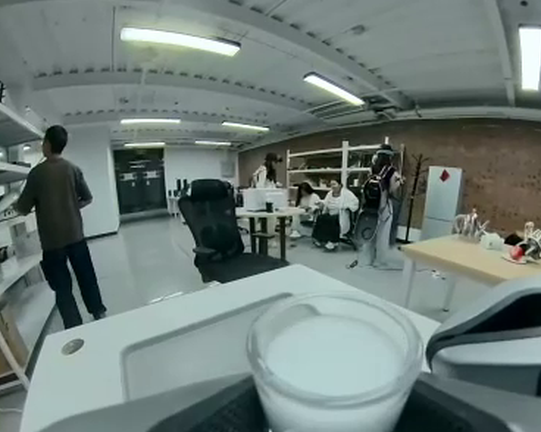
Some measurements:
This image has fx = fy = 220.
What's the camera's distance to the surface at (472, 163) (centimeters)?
256.1 centimeters

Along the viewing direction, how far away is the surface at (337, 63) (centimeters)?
247.0 centimeters

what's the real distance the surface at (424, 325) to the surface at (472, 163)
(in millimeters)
3690 millimeters

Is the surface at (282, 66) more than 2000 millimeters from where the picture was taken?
yes

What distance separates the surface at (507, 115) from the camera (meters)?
1.938 meters

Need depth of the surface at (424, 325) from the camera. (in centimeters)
33.5 centimeters

